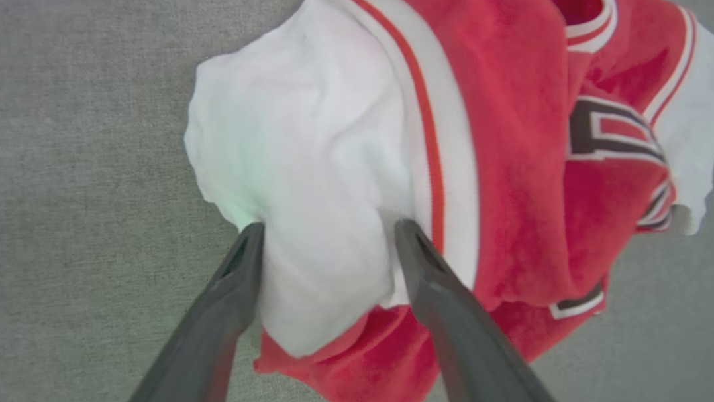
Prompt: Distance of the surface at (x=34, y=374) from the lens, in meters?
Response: 0.134

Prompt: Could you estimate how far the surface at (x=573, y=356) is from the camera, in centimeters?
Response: 21.8

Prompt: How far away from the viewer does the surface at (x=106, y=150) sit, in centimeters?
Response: 14.4

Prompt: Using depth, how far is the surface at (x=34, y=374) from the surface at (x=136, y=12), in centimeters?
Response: 18.0

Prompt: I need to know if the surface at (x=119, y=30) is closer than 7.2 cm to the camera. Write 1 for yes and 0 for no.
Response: 0

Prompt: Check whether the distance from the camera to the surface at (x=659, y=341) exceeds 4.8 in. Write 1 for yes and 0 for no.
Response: 1

